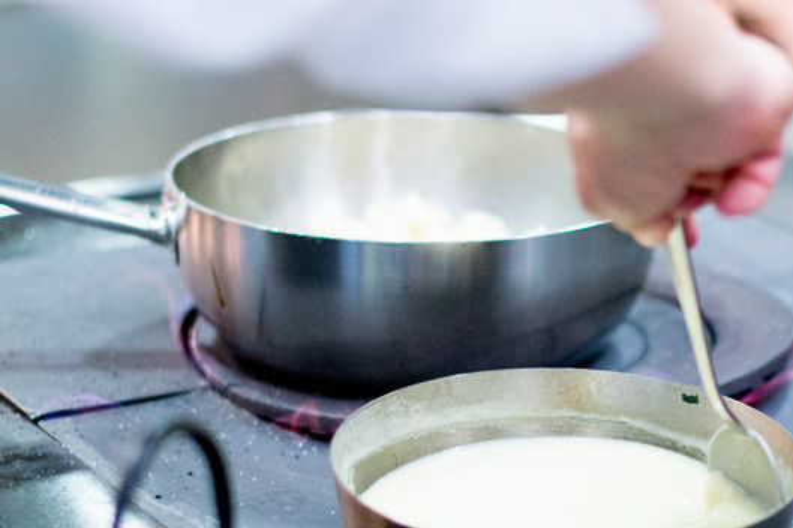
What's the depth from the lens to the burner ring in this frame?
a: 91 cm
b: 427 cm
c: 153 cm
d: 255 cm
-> a
